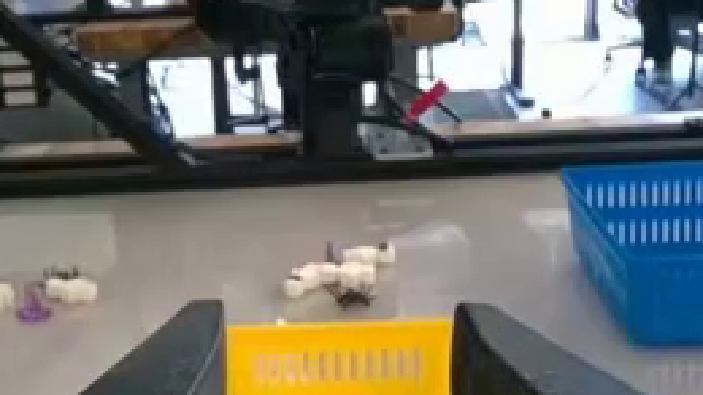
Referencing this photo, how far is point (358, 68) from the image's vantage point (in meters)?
0.726

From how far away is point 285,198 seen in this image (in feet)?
2.334

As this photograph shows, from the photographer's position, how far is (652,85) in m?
3.359

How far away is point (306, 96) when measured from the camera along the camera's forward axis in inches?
29.45

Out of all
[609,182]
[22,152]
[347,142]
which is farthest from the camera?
[22,152]

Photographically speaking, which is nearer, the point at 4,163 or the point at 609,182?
the point at 609,182

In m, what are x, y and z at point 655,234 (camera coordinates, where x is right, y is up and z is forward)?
(0.198, -0.024, 0.597)

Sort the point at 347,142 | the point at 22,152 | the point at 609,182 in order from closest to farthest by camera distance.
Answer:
the point at 609,182, the point at 347,142, the point at 22,152

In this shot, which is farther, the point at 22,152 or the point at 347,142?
the point at 22,152

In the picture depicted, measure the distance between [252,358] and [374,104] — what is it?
459 mm

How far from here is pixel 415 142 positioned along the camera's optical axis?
81.9cm

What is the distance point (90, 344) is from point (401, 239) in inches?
8.86

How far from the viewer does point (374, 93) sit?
2.657ft

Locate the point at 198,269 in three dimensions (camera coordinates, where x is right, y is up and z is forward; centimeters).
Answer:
(-10.4, -4.8, 58.7)

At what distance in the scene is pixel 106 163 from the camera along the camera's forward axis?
31.29 inches

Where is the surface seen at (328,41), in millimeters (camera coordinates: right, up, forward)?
(-20, 124, 707)

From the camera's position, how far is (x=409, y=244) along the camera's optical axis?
2.002ft

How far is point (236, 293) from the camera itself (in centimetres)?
54.9

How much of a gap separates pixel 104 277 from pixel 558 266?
0.296 m

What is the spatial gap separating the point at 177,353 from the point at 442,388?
1.027 ft

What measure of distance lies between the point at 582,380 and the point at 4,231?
660 millimetres

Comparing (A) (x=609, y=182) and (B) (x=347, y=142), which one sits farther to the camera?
(B) (x=347, y=142)
